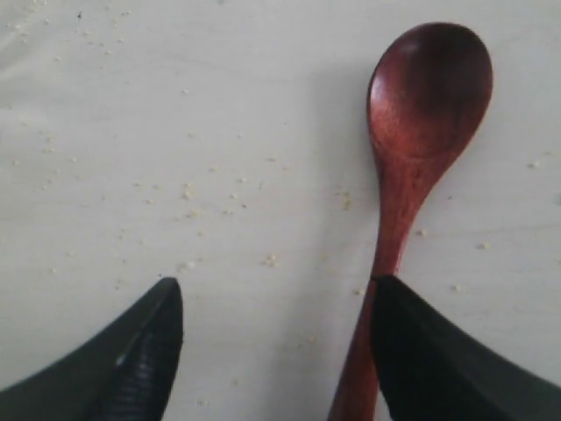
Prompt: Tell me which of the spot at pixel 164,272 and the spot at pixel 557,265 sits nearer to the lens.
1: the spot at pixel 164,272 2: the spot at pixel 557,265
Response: 2

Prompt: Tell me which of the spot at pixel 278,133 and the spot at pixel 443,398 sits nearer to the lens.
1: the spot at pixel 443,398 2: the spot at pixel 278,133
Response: 1

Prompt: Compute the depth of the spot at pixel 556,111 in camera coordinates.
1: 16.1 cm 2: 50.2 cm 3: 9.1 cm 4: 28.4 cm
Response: 1

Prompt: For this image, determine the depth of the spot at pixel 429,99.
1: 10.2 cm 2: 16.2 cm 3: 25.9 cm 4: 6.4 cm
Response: 2

